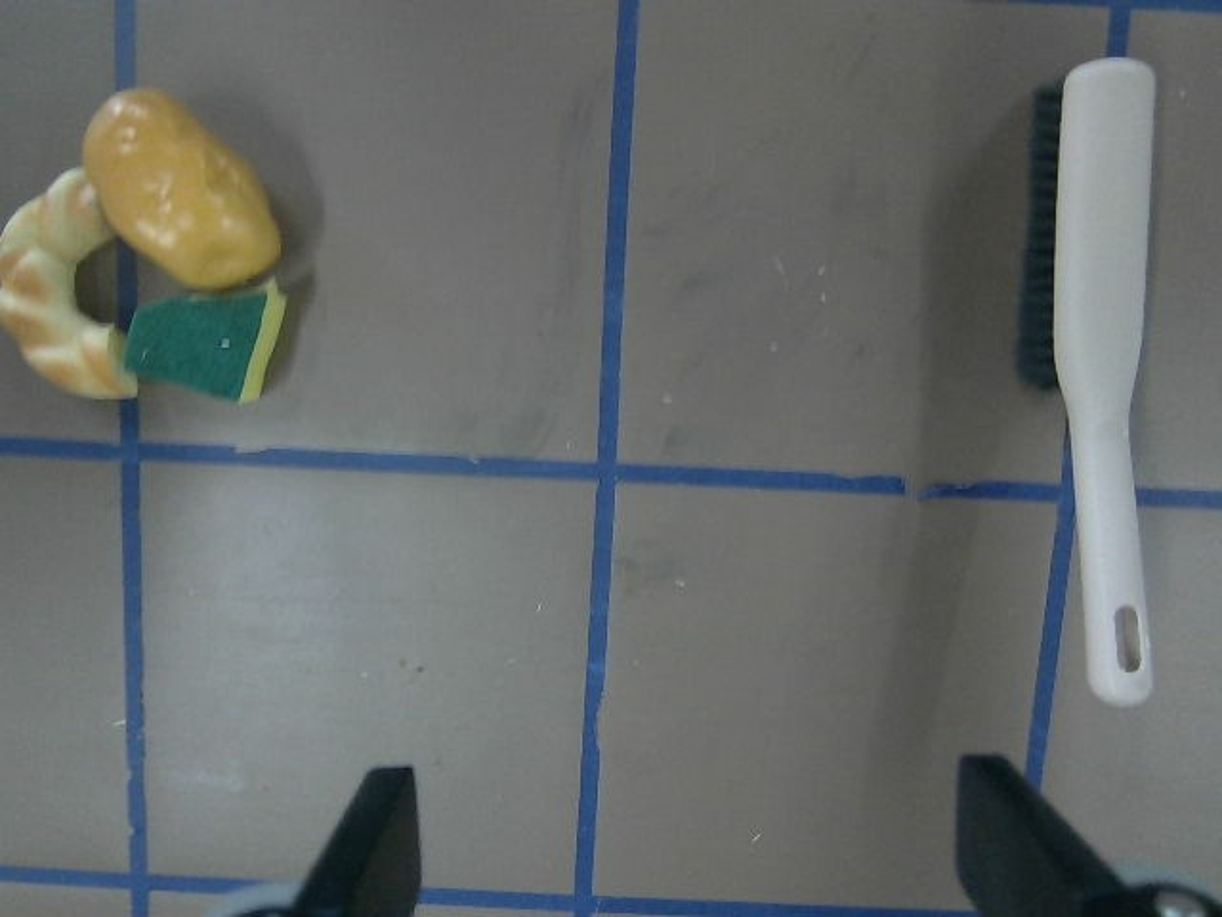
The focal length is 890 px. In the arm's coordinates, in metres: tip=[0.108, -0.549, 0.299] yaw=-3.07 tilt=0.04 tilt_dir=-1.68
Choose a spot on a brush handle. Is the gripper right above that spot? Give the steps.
Brush handle: pixel (1110, 94)
Going straight down, the gripper lands at: (639, 535)
Offset right in the picture ≈ 0.205 m
Offset up in the picture ≈ 0.197 m
Picture right, in the arm's axes = (cos(yaw), sin(yaw)) = (cos(-3.07), sin(-3.07)) = (-0.997, -0.072)
Picture up, in the arm's axes = (-sin(yaw), cos(yaw)) = (0.072, -0.997)
Move = offset right × picture right + offset up × picture up = 0.205 × (-0.997, -0.072) + 0.197 × (0.072, -0.997) = (-0.190, -0.211) m
New position = tip + move = (0.108, -0.549) + (-0.190, -0.211) = (-0.082, -0.760) m
Distance to move = √((-0.190)² + (-0.211)²) = 0.284 m
Lined up (within 0.02 m)? 0.284 ≥ 0.02, so no
